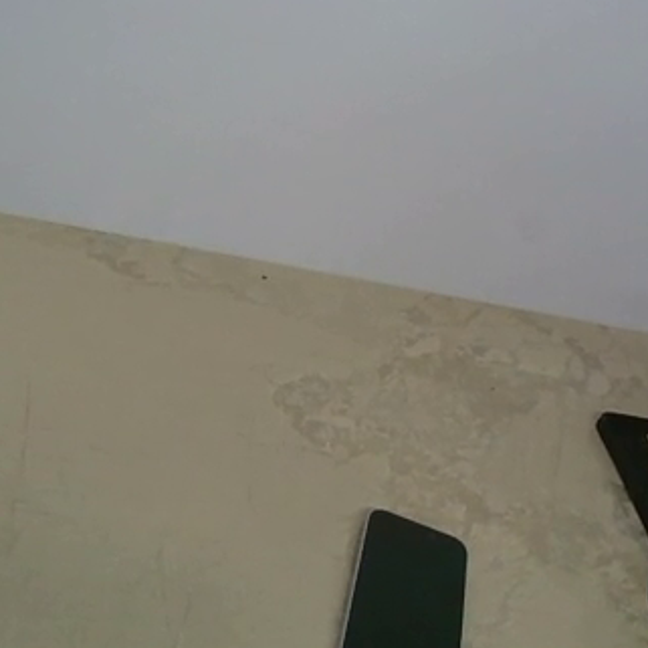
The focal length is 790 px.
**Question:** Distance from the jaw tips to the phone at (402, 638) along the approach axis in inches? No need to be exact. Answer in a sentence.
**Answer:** In the gripper's forward direction, the gap from the tips to the phone at (402, 638) measures 10 inches.

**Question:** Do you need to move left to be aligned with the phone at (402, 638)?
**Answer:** Nope

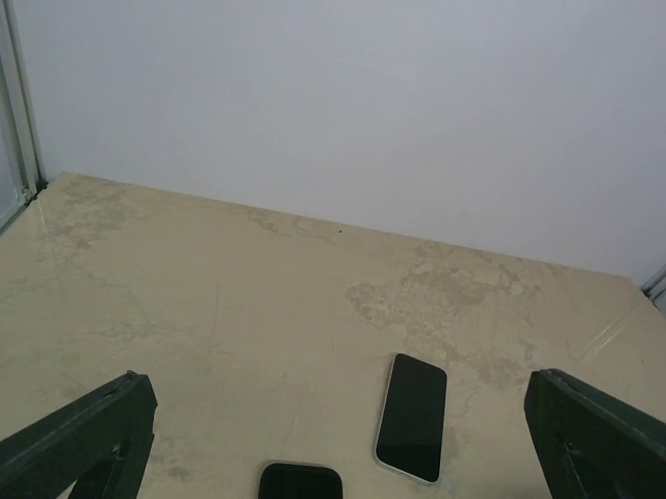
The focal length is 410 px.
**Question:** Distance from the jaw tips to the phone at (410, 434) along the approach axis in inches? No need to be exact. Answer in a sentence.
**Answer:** In the gripper's forward direction, the gap from the tips to the phone at (410, 434) measures 9 inches.

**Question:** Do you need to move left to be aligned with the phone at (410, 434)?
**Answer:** Nope

